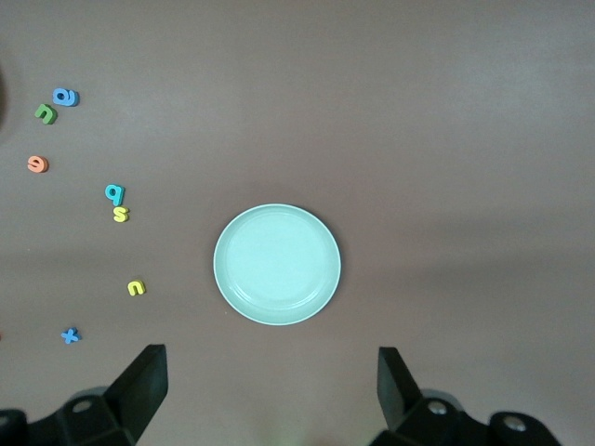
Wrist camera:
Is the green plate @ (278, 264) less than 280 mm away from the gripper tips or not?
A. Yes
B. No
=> B. No
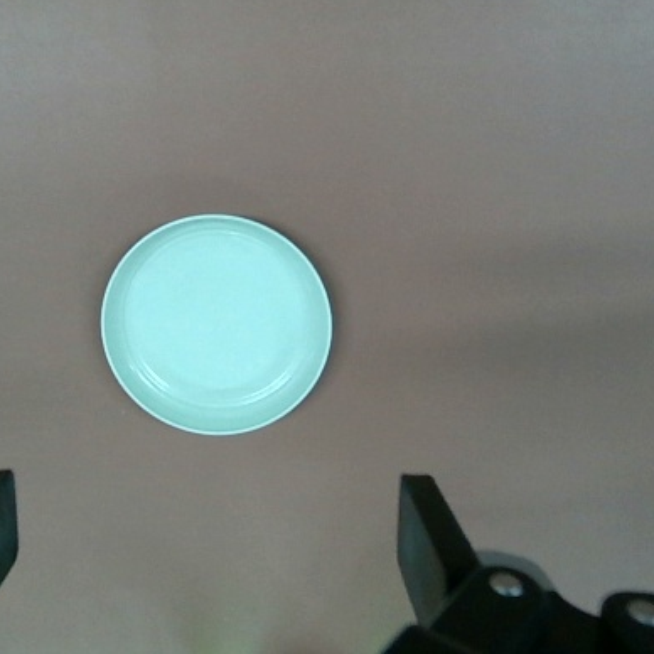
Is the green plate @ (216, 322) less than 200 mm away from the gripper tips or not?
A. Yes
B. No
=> B. No
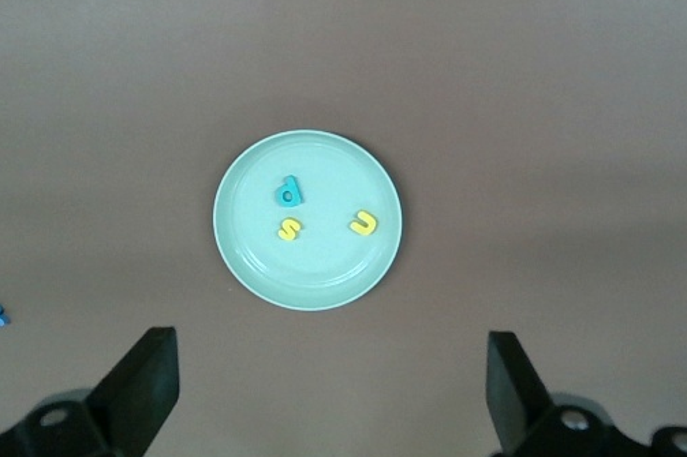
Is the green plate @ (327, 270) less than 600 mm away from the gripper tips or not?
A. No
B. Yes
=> B. Yes
